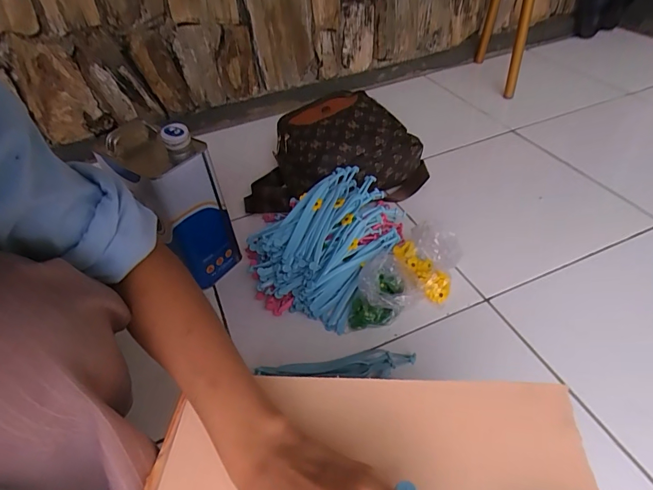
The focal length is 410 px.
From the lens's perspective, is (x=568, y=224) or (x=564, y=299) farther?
(x=568, y=224)

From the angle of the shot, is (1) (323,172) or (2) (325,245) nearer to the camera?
(2) (325,245)

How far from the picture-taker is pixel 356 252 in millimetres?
676

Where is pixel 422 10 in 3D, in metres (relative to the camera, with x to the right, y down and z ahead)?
(0.252, -0.619, 1.076)

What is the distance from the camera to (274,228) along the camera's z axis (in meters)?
0.678

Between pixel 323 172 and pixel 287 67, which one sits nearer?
pixel 323 172

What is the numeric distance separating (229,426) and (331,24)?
1040 mm

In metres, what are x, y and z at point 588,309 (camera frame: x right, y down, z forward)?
(0.495, 0.121, 0.770)

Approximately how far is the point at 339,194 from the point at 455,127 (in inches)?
27.49

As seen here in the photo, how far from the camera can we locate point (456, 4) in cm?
117.6

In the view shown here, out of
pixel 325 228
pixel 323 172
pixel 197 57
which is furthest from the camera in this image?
pixel 197 57

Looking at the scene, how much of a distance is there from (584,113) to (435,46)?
0.437 m

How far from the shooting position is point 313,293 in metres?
0.646

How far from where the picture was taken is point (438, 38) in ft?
3.750

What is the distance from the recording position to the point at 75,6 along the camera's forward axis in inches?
32.43

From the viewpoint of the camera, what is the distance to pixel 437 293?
0.652 metres

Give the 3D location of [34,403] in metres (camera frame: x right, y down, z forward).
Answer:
(-0.146, 0.080, 0.205)

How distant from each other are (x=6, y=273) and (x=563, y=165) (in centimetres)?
103.2

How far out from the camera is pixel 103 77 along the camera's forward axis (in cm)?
91.7

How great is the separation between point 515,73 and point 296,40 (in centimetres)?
56.6

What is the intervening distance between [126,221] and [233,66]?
84.4cm

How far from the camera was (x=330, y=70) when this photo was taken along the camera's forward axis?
111.4 centimetres

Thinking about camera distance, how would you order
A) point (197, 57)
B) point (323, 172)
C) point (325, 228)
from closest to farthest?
point (325, 228)
point (323, 172)
point (197, 57)
